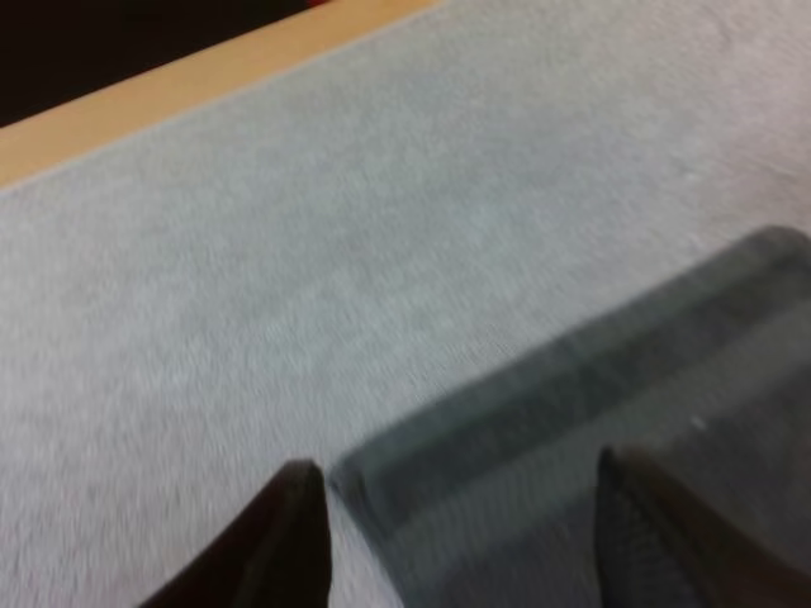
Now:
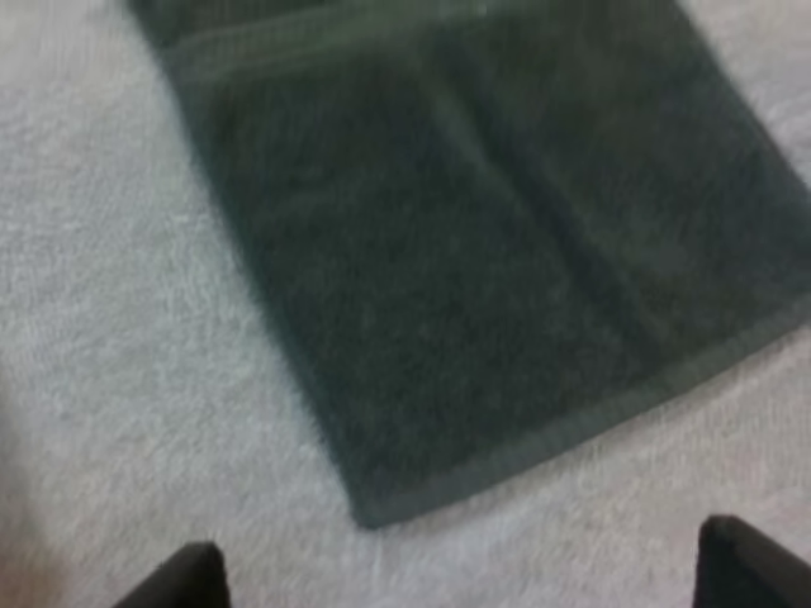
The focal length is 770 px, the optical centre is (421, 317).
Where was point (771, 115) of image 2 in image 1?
out of view
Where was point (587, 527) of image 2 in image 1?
out of view
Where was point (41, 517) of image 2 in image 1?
out of view
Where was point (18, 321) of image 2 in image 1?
out of view
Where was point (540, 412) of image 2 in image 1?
out of view
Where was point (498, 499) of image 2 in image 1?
out of view
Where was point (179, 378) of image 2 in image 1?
out of view
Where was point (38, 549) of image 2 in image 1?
out of view
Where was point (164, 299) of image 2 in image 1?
out of view
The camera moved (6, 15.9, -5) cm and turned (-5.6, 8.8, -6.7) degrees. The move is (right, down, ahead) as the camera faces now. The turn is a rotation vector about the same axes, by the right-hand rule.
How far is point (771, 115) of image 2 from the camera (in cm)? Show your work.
Same point in image 1: out of view, so can't triangulate
Depth ≈ 41.4 cm
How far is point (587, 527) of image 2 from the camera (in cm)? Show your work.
Same point in image 1: out of view, so can't triangulate
Depth ≈ 32.4 cm
